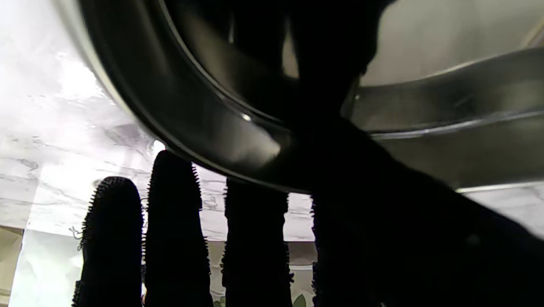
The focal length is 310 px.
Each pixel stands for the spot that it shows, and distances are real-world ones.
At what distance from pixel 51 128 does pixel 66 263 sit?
1980mm

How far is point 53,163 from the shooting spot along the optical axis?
0.501 ft

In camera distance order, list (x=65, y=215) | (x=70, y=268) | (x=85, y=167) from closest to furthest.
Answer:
1. (x=85, y=167)
2. (x=65, y=215)
3. (x=70, y=268)

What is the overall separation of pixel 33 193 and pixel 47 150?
0.111 meters

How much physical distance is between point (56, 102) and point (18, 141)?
5.1cm

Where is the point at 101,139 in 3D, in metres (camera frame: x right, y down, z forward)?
(-0.072, -0.006, 0.125)

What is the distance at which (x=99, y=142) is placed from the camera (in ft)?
0.419

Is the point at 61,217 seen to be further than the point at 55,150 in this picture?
Yes

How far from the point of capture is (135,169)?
161 mm

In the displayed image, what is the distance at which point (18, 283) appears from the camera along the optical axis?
1559 millimetres

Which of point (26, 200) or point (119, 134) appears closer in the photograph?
point (119, 134)

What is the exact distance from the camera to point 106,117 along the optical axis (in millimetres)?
108

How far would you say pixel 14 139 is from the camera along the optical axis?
0.126 m

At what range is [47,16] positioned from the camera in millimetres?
66

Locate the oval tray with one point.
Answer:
[214,126]

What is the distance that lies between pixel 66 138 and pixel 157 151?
0.122 feet

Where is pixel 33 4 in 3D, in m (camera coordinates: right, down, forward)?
(-0.050, -0.031, 0.063)

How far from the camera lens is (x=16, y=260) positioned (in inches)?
31.45
